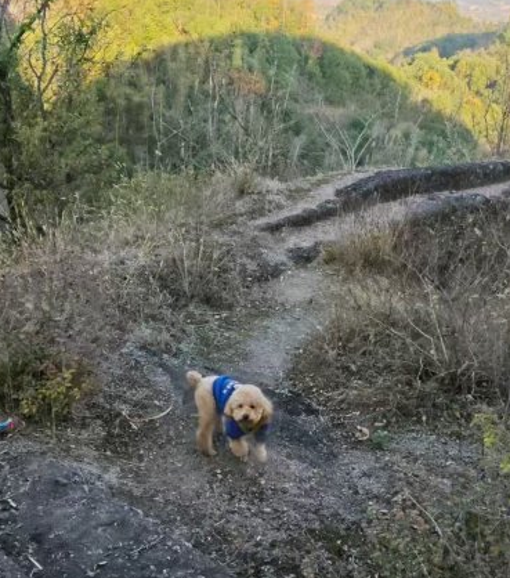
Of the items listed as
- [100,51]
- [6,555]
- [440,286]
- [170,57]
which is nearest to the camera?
[6,555]

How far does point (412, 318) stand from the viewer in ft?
15.3

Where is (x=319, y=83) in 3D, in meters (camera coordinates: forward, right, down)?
(43.88, 4.11, -12.99)

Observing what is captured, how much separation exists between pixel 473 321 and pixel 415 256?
6.93ft

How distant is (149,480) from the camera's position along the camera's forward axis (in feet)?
10.4

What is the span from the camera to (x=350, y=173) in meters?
9.97

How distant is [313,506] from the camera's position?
10.1 ft

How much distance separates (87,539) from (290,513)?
1.00m

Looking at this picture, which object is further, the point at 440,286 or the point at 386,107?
the point at 386,107

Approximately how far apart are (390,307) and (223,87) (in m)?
11.7

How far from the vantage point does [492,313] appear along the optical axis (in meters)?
4.30

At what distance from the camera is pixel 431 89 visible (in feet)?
154

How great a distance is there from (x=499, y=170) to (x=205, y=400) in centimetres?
865

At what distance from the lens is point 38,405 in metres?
3.28

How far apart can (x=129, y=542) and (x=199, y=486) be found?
78 cm

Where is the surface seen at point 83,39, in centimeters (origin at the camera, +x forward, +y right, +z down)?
(650, -164, -235)

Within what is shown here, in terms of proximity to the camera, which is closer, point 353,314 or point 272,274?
point 353,314

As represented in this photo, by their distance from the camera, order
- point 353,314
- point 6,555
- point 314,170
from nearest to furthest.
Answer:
point 6,555
point 353,314
point 314,170

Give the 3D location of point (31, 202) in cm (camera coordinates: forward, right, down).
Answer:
(641, -216, -82)

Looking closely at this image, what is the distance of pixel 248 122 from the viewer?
475 inches

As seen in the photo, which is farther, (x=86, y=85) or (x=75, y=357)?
(x=86, y=85)

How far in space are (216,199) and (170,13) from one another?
37925 mm

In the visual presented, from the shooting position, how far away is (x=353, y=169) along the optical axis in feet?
34.4
